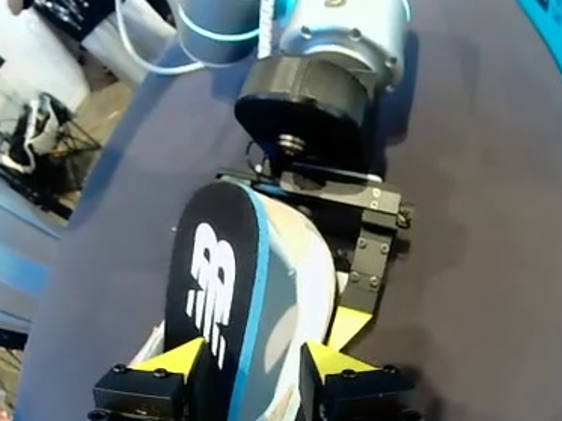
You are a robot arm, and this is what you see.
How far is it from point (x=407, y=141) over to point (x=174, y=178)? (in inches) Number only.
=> 9.7
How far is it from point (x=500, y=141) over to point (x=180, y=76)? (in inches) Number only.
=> 17.6
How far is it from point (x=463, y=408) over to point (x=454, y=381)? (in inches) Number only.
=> 0.8
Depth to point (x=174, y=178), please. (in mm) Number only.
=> 342
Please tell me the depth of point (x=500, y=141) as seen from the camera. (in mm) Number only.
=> 231
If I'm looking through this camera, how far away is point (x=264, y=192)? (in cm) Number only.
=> 20.8
